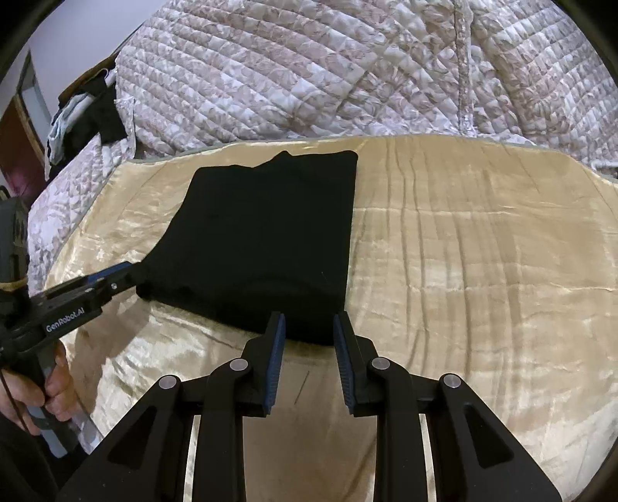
Operator: The point at (301,255) nearer to the lens than the point at (275,204)?
(1) Yes
(2) No
Robot: 1
Operator: The point at (204,204) nearer to the lens than the point at (302,234)?
(1) Yes
(2) No
Robot: 2
Operator: The point at (202,324) nearer to the lens than the point at (353,89)?
(1) Yes
(2) No
Robot: 1
Operator: camera to the point at (207,350) distance pls
(1) 26.4 cm
(2) 15.5 cm
Robot: 2
Operator: Judging from the image, how far is the point at (275,204) from the point at (207,350)?
(1) 13.2 cm
(2) 8.7 cm
Robot: 1
